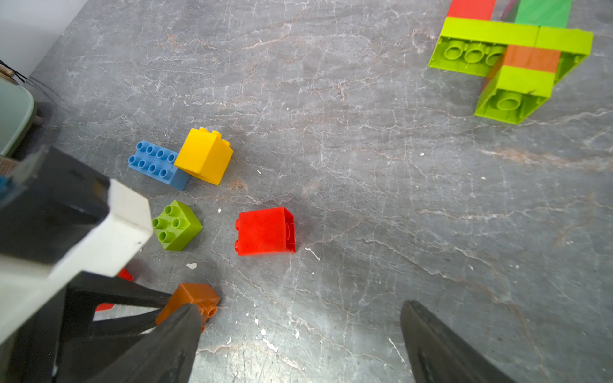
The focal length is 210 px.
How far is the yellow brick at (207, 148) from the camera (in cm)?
18.9
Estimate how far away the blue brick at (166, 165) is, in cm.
24.1
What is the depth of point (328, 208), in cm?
19.0
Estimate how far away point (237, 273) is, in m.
0.192
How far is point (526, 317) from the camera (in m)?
0.140
